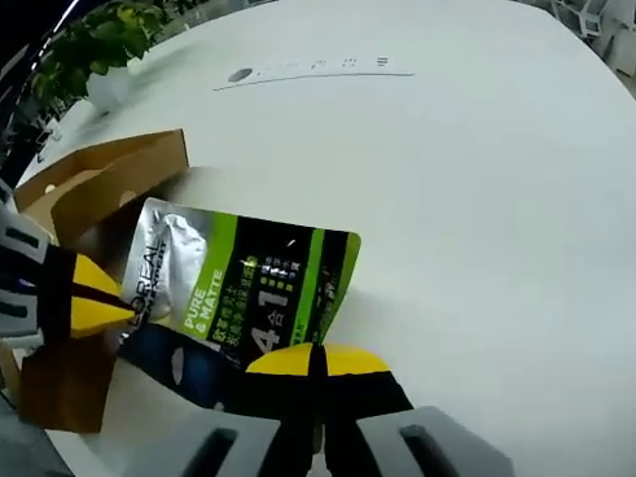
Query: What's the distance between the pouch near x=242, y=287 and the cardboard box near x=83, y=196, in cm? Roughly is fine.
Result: Roughly 13 cm in a straight line.
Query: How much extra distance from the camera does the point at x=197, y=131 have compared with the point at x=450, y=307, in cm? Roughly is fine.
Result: My estimate is 15 cm.
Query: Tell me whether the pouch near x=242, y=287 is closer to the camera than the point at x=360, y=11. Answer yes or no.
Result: Yes
